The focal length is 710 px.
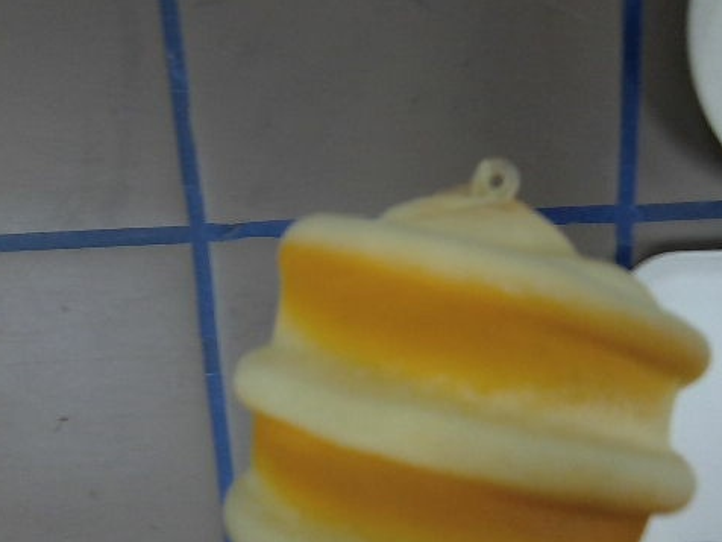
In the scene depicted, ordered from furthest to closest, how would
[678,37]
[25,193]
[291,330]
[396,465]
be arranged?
[25,193]
[678,37]
[291,330]
[396,465]

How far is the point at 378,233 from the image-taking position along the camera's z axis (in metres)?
0.177

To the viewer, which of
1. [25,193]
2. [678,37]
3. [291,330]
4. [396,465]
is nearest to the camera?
[396,465]

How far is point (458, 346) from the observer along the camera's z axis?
0.167 meters

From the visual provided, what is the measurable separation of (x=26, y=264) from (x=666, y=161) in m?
0.360

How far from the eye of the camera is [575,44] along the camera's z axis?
1.203ft

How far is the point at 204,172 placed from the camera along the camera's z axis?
1.266ft

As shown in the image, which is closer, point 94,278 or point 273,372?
point 273,372

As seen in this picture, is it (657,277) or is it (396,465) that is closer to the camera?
(396,465)

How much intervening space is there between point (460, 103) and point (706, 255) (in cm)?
16.1

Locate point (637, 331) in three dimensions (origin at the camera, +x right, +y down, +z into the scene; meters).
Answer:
(0.081, 0.018, 0.207)

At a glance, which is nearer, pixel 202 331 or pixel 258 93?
pixel 258 93

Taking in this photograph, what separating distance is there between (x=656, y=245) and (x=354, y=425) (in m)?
0.327

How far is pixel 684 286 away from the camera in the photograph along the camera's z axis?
1.304ft

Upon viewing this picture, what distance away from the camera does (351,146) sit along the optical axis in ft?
1.251

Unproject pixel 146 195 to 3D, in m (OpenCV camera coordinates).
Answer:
(-0.119, -0.042, 0.389)

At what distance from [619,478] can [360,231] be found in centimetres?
8.5

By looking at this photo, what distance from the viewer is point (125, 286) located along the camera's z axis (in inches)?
15.89

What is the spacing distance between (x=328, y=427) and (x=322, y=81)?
289mm

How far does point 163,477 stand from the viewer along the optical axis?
43.6 centimetres

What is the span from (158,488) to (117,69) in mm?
251

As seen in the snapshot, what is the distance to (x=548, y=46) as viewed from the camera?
14.45 inches

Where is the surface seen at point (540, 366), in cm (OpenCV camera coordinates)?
(4.3, 2.3, 17.0)
